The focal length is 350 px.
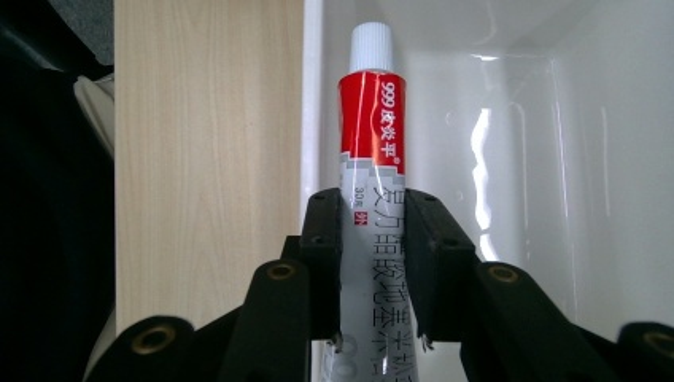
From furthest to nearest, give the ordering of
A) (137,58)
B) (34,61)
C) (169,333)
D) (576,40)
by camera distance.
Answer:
(34,61), (137,58), (576,40), (169,333)

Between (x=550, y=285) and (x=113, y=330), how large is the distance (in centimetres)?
38.0

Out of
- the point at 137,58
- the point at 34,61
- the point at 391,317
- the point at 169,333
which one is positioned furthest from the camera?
the point at 34,61

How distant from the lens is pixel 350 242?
0.087 m

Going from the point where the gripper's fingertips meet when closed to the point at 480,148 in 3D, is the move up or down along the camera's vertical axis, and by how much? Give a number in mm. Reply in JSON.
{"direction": "up", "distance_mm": 38}

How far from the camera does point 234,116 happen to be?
0.270m

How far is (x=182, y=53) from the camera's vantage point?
0.279 m

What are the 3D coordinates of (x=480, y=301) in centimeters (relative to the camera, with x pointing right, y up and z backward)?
(2.6, -2.0, -6.2)

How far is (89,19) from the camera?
3.350ft

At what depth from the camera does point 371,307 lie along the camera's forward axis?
0.275 ft

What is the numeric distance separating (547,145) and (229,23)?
0.265m

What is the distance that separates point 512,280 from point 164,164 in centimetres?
26.7

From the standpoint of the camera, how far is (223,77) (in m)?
0.275

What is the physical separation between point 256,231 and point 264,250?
1.5cm

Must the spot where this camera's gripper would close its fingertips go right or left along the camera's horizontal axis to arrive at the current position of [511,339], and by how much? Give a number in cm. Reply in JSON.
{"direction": "right", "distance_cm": 1.7}

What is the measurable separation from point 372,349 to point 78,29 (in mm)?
1327

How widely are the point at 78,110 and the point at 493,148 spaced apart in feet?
1.315

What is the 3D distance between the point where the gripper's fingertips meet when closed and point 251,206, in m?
0.166

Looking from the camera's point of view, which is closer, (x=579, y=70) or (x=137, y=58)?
(x=579, y=70)

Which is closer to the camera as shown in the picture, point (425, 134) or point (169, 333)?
point (169, 333)

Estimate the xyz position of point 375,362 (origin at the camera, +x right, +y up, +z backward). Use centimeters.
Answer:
(0.9, -4.1, -8.2)

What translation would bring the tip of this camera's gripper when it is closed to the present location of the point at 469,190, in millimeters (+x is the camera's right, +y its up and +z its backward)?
(89, 7, -141)

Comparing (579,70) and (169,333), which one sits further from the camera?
(579,70)

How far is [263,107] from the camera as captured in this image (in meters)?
0.270

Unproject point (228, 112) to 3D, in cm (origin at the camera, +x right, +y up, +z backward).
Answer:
(-8.5, 6.2, -27.1)

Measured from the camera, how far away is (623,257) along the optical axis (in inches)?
9.10

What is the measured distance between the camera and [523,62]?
0.859 feet
